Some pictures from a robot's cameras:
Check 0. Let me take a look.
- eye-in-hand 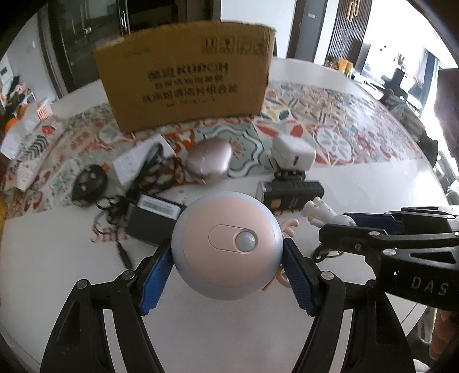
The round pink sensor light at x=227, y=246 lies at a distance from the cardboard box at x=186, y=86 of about 206 mm.
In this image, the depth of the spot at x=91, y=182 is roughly 162 mm.
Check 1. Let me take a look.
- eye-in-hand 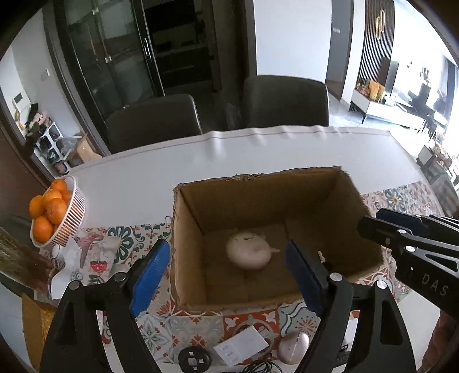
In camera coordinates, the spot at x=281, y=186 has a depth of 229 mm.
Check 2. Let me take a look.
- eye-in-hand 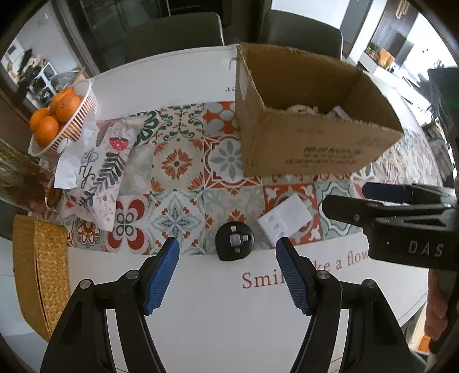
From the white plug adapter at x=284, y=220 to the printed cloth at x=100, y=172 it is 291 mm.
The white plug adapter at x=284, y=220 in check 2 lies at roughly 243 mm from the camera.
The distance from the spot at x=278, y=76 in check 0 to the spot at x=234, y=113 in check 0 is 278 mm.
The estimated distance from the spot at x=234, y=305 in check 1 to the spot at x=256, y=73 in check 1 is 1338 mm.
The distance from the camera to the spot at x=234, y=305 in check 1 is 134 mm.
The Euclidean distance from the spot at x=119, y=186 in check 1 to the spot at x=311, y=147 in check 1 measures 566 mm.
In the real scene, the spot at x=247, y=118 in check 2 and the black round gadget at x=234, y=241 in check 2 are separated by 155 mm, point to point.
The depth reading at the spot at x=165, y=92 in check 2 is 344 mm.
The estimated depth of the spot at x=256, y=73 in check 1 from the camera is 1033 mm.
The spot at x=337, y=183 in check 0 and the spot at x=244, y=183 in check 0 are 130 mm apart.
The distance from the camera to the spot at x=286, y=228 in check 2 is 240 mm.
